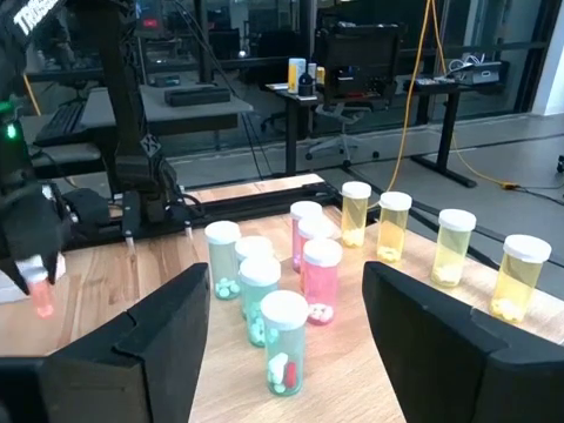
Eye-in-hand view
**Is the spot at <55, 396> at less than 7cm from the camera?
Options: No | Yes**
Yes

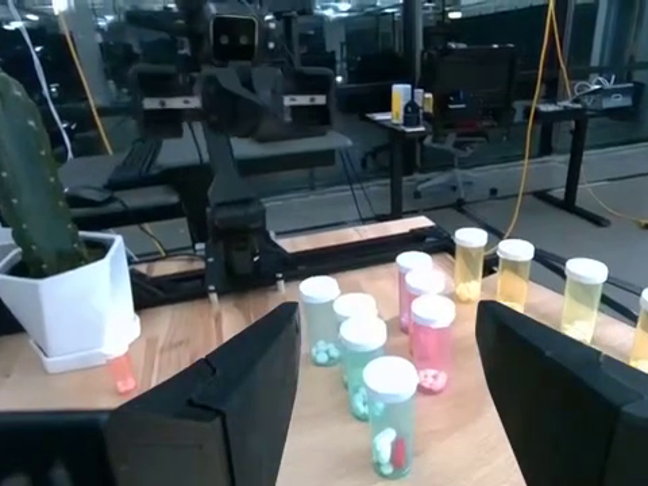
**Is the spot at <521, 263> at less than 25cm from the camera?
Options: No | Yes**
No

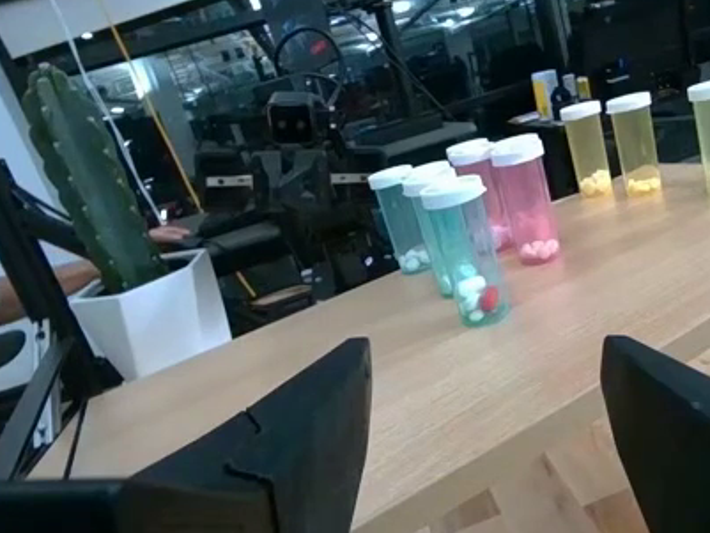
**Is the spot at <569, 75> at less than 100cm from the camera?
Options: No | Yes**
No

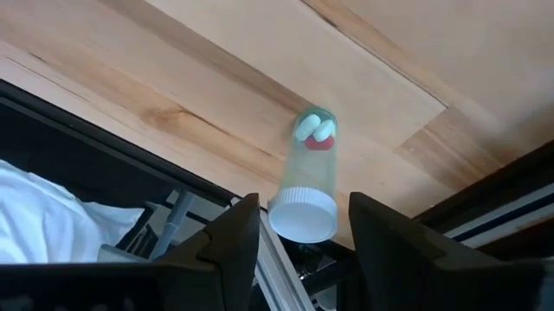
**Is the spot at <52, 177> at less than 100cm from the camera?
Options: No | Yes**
Yes

